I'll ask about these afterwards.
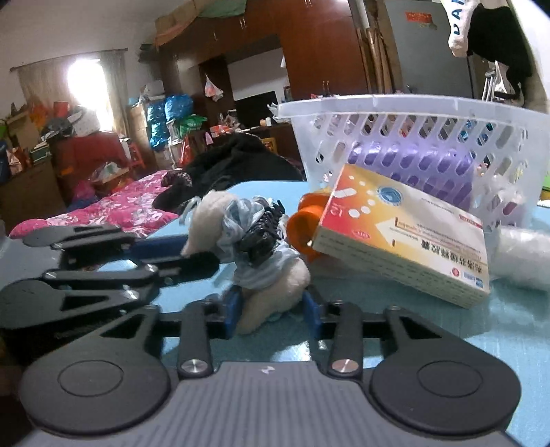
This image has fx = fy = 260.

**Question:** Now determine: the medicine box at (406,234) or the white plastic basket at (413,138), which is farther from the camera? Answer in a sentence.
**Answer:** The white plastic basket is deeper.

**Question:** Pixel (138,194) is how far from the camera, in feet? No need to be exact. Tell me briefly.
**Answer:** Approximately 5 ft.

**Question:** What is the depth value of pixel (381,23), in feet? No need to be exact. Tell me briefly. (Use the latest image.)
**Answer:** About 6 ft.

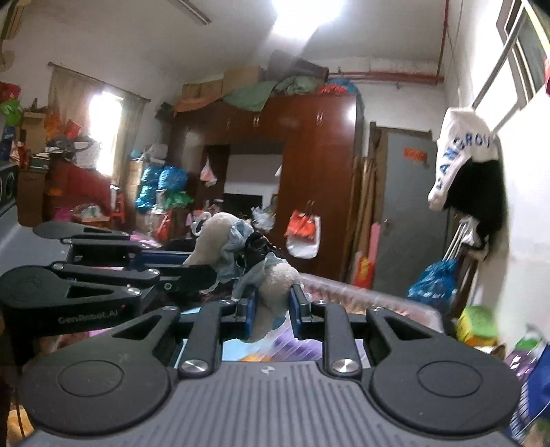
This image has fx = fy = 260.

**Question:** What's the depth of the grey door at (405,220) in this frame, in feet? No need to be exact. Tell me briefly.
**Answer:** 8 ft.

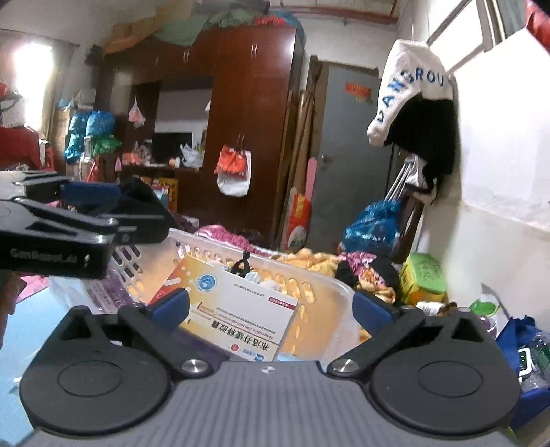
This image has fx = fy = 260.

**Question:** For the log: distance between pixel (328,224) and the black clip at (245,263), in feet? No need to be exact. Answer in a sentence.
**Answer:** It comes to 8 ft.

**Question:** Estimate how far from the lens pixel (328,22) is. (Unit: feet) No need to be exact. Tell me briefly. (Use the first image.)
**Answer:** Looks like 6 ft.

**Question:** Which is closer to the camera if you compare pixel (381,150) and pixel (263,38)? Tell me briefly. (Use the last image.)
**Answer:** Looks like pixel (263,38).

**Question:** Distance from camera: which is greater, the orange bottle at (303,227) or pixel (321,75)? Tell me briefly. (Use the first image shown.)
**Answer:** Pixel (321,75).

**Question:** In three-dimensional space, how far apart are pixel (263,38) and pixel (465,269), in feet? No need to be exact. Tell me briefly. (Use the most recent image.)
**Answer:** 8 ft

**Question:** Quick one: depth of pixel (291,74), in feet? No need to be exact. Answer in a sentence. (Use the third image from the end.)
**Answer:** The depth is 7 ft.

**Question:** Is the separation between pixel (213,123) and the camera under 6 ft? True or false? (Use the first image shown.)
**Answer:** false

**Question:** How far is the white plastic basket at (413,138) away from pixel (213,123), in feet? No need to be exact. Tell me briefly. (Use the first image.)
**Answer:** approx 11 ft

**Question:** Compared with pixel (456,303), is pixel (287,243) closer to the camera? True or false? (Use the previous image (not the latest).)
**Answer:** false

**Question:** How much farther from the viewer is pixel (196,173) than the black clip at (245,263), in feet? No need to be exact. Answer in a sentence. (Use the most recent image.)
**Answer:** Depth difference is 7 ft.

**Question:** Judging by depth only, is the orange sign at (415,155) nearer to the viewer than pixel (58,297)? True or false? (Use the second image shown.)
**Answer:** false

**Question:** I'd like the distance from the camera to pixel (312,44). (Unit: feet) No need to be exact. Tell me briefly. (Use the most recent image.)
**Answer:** Approximately 8 ft.

